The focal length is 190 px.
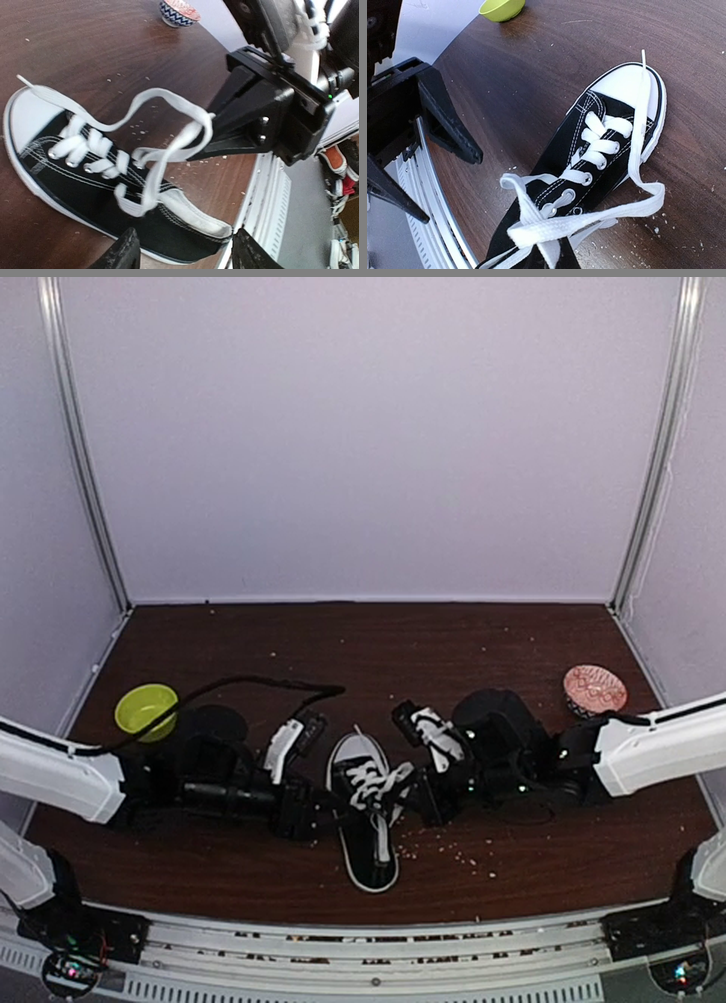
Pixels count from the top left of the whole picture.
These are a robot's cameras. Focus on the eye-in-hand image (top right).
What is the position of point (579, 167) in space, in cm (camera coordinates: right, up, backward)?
(2.1, -2.4, -13.2)

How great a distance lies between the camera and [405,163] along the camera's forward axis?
33.9 cm

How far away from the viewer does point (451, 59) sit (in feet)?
1.368

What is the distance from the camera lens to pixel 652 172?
0.159m

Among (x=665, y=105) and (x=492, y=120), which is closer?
(x=665, y=105)

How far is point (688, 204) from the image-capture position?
13.3 centimetres

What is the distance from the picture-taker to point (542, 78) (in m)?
0.257

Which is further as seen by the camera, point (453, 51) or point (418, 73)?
point (453, 51)

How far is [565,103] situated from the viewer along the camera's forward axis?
0.743ft

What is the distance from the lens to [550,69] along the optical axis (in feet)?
0.846

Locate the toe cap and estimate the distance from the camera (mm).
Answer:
(619, 82), 160 mm

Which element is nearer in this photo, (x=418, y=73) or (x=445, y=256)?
(x=418, y=73)

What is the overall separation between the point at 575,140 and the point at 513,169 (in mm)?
93

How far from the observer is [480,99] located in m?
0.298

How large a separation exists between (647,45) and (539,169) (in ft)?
0.670

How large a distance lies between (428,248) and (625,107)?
345 millimetres

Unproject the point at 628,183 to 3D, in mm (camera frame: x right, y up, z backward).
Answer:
(75, -47, -165)

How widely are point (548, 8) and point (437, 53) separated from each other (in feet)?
1.311
